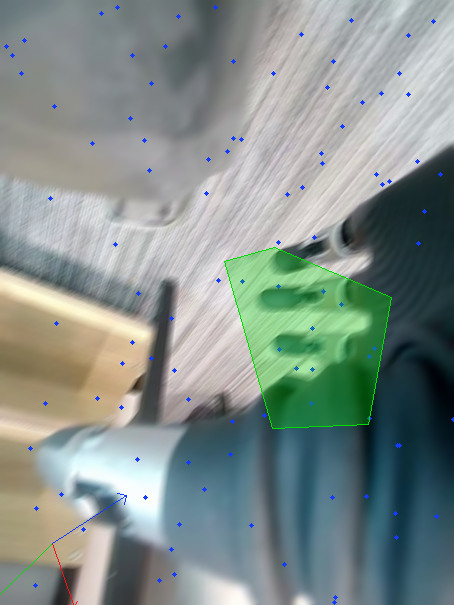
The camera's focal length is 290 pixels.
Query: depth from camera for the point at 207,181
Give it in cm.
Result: It's about 36.7 centimetres away.
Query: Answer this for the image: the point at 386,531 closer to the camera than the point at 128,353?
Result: yes
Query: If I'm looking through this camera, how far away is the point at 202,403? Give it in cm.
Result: Estimated at 72.7 centimetres.
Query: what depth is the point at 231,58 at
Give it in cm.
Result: Depth: 15.2 centimetres.
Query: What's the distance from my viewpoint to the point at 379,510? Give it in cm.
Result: I'd say 3.6 centimetres.
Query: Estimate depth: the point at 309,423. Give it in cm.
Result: 4.6 centimetres, roughly.
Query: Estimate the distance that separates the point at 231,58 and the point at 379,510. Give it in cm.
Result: 19.7 centimetres or so.
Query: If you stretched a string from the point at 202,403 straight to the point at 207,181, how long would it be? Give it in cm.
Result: The distance is about 53.8 centimetres.
